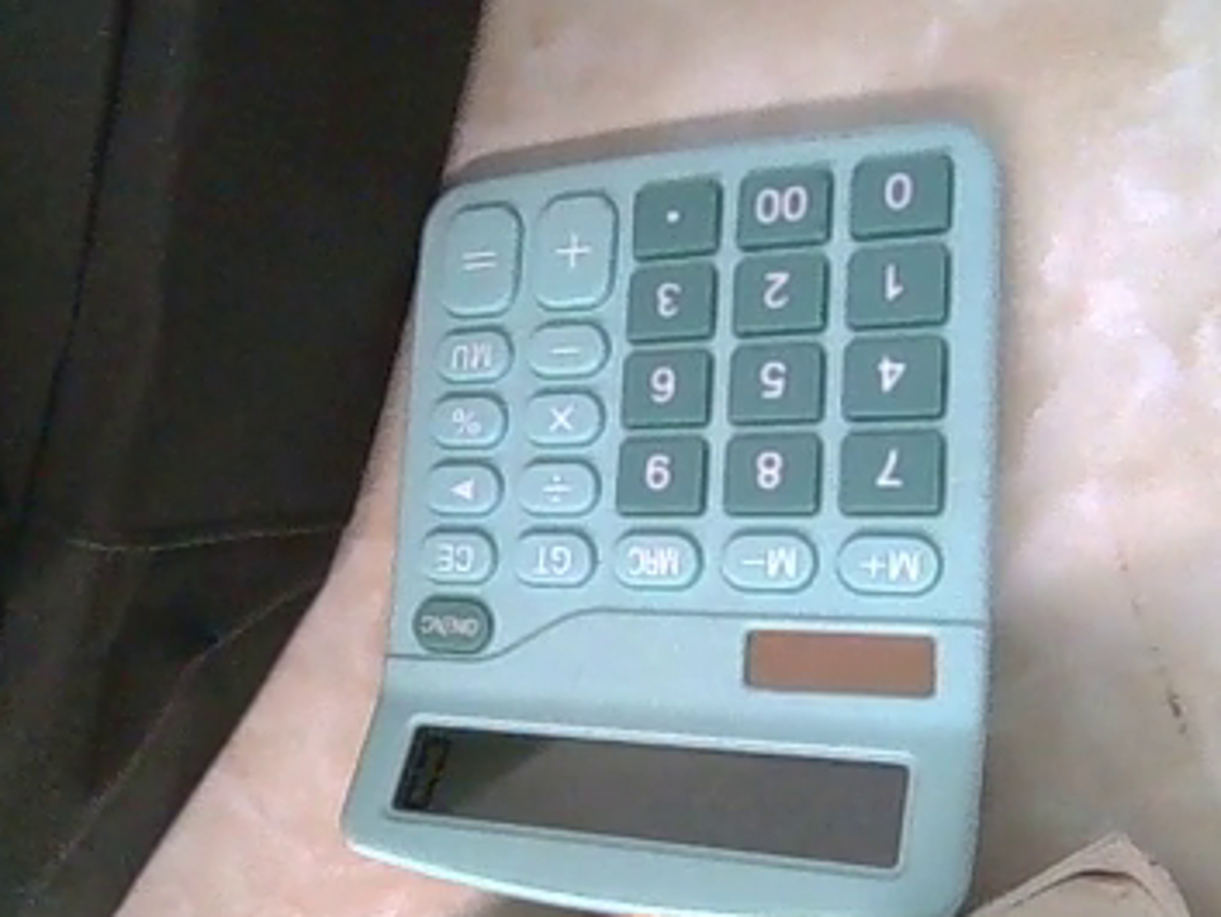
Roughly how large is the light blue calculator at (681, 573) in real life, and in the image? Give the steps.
Actual size ~ 14.8 cm
Endpoints: (652, 913), (721, 131)
Size in pixels = sqrt((721 - 652)**2 + (913 - 131)**2) = 785 px
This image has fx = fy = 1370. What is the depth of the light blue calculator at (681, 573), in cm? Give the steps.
Depth = focal length * actual size / size in pixels = 1370 * 14.8 / 785 = 25.8 cm
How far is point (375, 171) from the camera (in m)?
0.28
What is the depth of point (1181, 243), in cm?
23.7
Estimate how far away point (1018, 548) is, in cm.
24.9
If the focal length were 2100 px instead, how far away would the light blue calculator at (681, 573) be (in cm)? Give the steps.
Depth = focal length * actual size / size in pixels = 2100 * 14.8 / 785 = 39.6 cm
